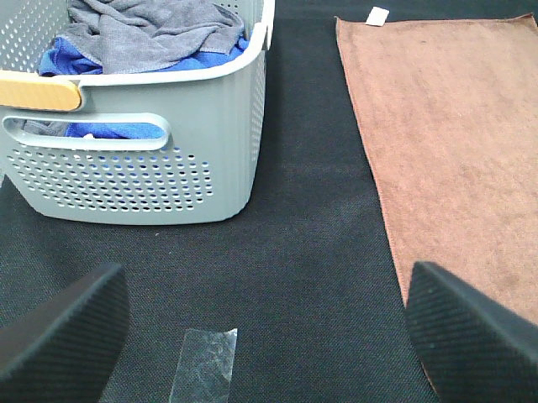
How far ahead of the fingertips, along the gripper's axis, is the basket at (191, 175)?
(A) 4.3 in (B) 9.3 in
B
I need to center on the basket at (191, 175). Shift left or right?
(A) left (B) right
A
